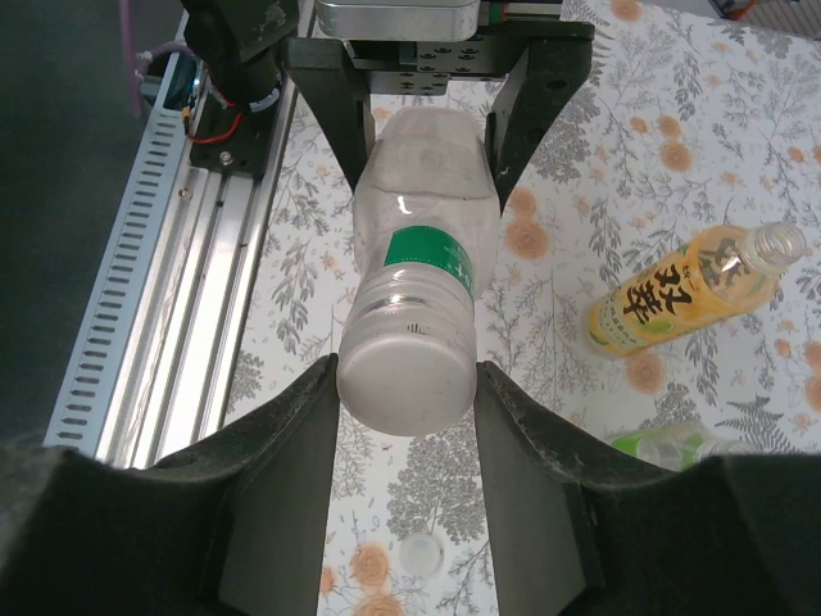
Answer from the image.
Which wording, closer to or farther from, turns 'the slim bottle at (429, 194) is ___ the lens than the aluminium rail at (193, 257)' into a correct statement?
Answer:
closer to
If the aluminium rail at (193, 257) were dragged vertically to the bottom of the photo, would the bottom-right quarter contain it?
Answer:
no
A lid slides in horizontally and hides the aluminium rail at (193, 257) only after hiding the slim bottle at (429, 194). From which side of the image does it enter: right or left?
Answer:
right
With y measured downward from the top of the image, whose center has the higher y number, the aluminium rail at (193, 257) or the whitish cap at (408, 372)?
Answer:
the whitish cap
